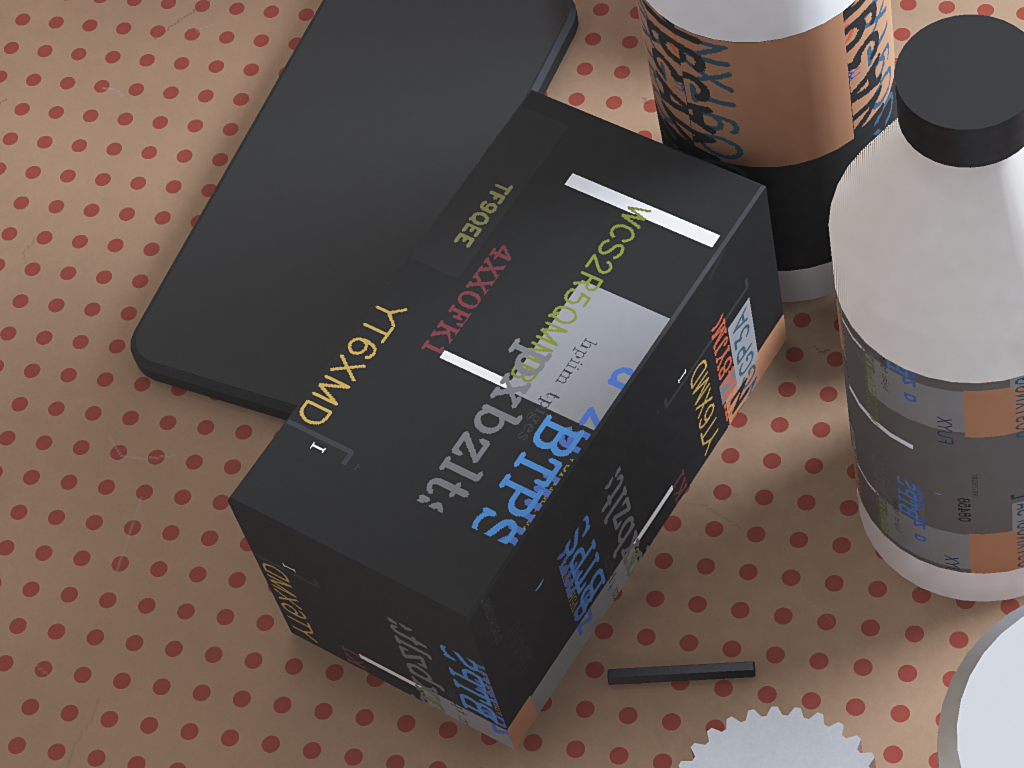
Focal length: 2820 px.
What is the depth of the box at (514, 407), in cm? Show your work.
Real size ~ 15.5 cm
Edges: (347, 661), (683, 152)
Apparent size = sqrt((683 - 347)**2 + (661 - 152)**2) = 610 px
Depth = focal length * real size / apparent size = 2820 * 15.5 / 610 = 71.7 cm
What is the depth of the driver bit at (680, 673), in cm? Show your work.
Real size ~ 3.7 cm
Edges: (608, 677), (754, 669)
Apparent size = sqrt((754 - 608)**2 + (677 - 669)**2) = 146 px
Depth = focal length * real size / apparent size = 2820 * 3.7 / 146 = 71.5 cm
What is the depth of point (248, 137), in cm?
81.4
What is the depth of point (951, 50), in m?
0.58
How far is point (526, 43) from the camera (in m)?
0.82
